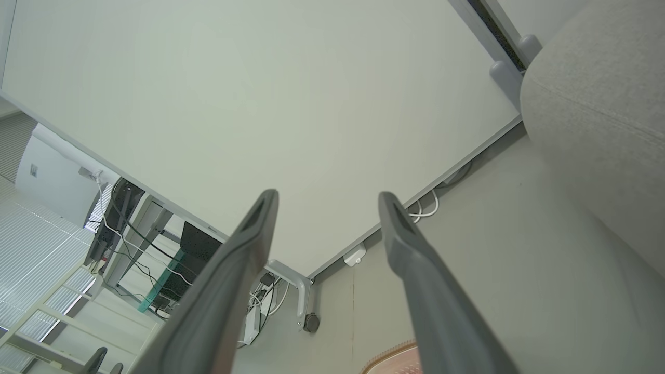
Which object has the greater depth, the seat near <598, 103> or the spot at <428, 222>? spot at <428, 222>
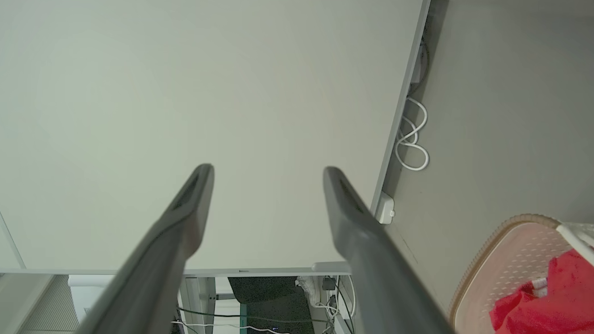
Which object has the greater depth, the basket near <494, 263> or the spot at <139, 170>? spot at <139, 170>
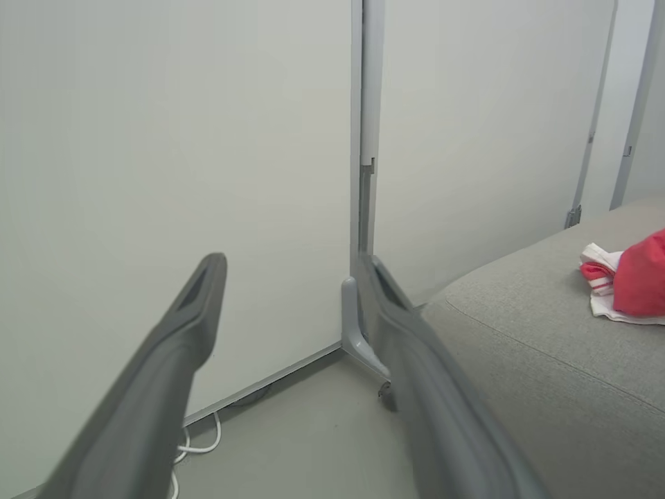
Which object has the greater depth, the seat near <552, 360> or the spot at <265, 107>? spot at <265, 107>
